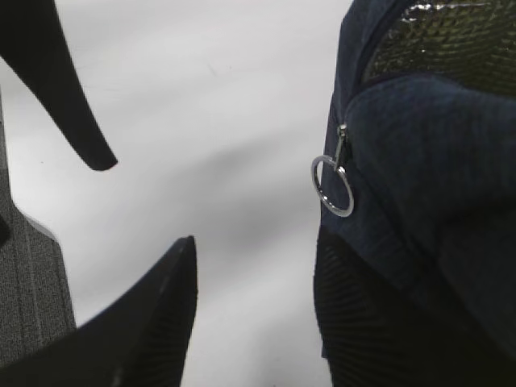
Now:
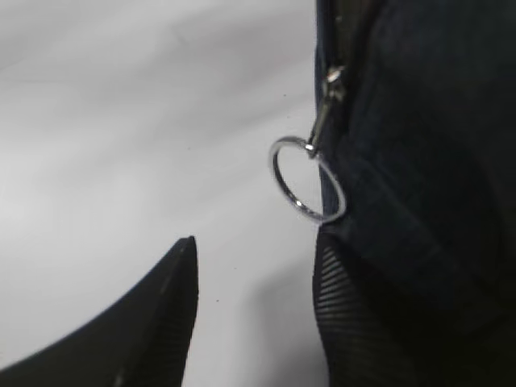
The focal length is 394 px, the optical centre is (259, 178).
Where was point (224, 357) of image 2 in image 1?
[231, 301]
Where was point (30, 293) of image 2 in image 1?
[82, 250]
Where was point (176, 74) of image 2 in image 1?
[202, 101]
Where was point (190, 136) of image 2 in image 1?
[211, 149]
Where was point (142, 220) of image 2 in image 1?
[172, 205]
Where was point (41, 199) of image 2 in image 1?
[91, 183]
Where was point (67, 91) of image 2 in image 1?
[112, 104]
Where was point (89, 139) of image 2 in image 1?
[131, 143]
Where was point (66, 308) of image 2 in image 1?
[112, 262]
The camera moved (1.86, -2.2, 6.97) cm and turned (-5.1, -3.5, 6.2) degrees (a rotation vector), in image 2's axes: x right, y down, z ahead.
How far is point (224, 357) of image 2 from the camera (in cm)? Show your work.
Match in image 1: (231, 301)
Lens distortion: small
Corrected for the turn = (231, 301) rotated by (5.1, 3.5, -6.2) degrees = (267, 264)
Parallax in y = 264 - 357 = -93 px
Pixels from centre = 264 - 178 = 86 px
Depth = (focal length · move down - pixels from centre · move ahead) / parallax = (394 · (-2.2) - 86 · 6.97) / (-93) = (-866.8 - 599.42) / (-93) = -1466.22 / (-93) = 15.8 cm
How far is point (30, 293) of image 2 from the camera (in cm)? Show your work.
Match in image 1: (82, 250)
Lens distortion: small
Corrected for the turn = (82, 250) rotated by (5.1, 3.5, -6.2) degrees = (119, 230)
Parallax in x = 119 - 30 = 89 px
Pixels from centre = 119 - 259 = -140 px
Depth = (focal length · move right - pixels from centre · move ahead) / parallax = (394 · 1.86 - (-140) · 6.97) / 89 = (732.84 - (-975.8)) / 89 = 1708.64 / 89 = 19.2 cm
